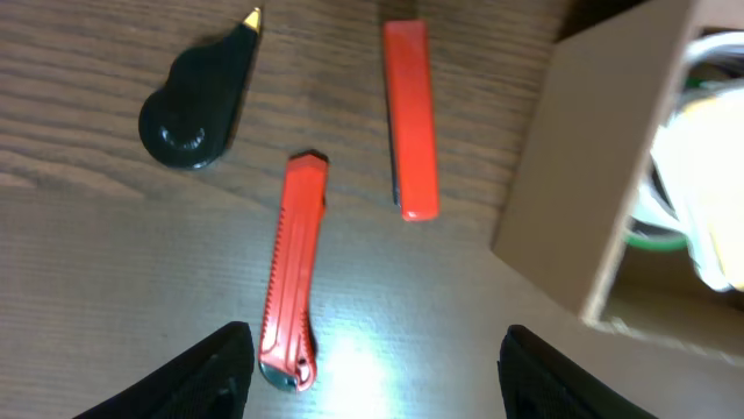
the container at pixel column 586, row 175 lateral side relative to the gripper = right
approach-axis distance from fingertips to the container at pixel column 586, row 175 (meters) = 0.092
